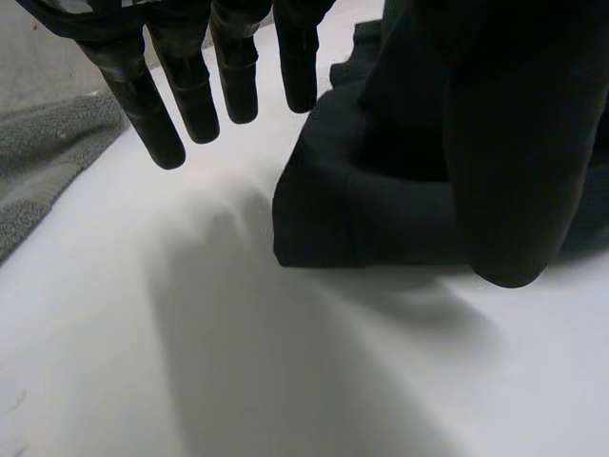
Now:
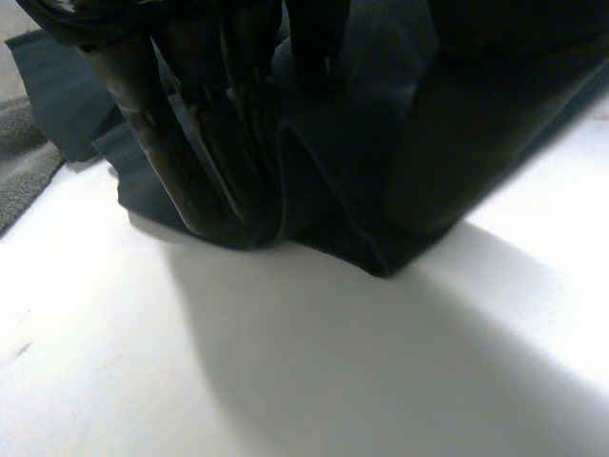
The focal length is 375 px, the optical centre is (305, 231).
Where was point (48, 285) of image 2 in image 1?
[48, 361]
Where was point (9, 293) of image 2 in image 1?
[0, 366]
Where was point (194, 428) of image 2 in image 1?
out of view
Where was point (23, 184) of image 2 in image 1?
[22, 214]
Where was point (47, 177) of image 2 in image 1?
[48, 204]
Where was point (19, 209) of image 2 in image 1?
[15, 243]
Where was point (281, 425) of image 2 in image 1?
out of view
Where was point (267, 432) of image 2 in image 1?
out of view
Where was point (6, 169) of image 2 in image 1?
[2, 191]
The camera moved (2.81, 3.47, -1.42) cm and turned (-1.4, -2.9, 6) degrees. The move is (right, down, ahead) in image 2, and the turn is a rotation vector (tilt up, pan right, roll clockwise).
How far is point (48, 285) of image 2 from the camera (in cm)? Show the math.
Match in image 1: (48, 361)
Lens distortion: small
Without the rotation = (48, 361) rotated by (1.4, 2.9, -6) degrees = (91, 371)
Parallax in y = 371 - 285 = 86 px
Pixels from centre = 371 - 231 = 140 px
Depth = (focal length * move down - pixels from centre * move ahead) / parallax = (375 * 3.47 - 140 * (-1.42)) / 86 = (1301.25 - (-198.8)) / 86 = 1500.05 / 86 = 17.4 cm
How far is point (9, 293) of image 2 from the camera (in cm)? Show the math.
Match in image 1: (0, 366)
Lens distortion: small
Without the rotation = (0, 366) rotated by (1.4, 2.9, -6) degrees = (47, 380)
Parallax in y = 380 - 293 = 87 px
Pixels from centre = 380 - 231 = 149 px
Depth = (focal length * move down - pixels from centre * move ahead) / parallax = (375 * 3.47 - 149 * (-1.42)) / 87 = (1301.25 - (-211.58)) / 87 = 1512.83 / 87 = 17.4 cm
